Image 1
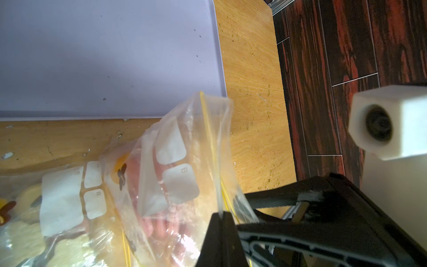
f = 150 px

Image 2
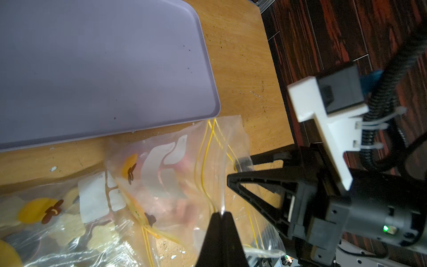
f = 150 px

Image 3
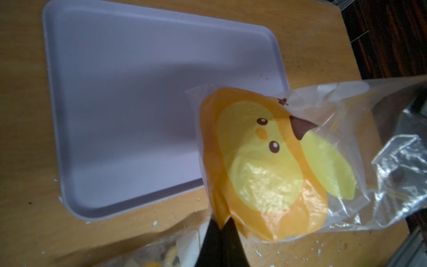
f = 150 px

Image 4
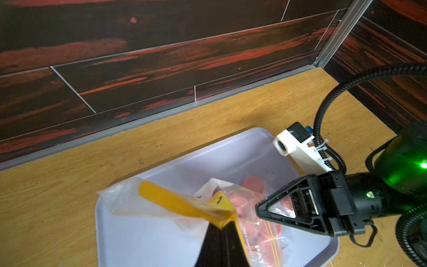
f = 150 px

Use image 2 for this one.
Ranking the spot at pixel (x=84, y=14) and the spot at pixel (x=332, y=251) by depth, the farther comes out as the spot at pixel (x=84, y=14).
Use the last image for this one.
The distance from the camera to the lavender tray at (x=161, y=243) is 251 mm.
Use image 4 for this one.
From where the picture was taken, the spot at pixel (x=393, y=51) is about 409 mm away.
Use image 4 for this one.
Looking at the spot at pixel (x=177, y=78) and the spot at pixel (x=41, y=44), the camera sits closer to the spot at pixel (x=41, y=44).
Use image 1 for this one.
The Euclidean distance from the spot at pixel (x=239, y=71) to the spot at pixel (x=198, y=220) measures 360 mm.
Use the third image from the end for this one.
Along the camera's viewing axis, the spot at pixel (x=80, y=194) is 184 mm out.
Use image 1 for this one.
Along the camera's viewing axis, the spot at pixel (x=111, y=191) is 172 mm out.
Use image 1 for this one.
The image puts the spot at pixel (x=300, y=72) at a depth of 584 mm.
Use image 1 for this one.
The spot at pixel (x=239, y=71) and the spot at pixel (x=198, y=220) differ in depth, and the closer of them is the spot at pixel (x=198, y=220).
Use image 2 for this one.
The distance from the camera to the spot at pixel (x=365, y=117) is 115 mm.
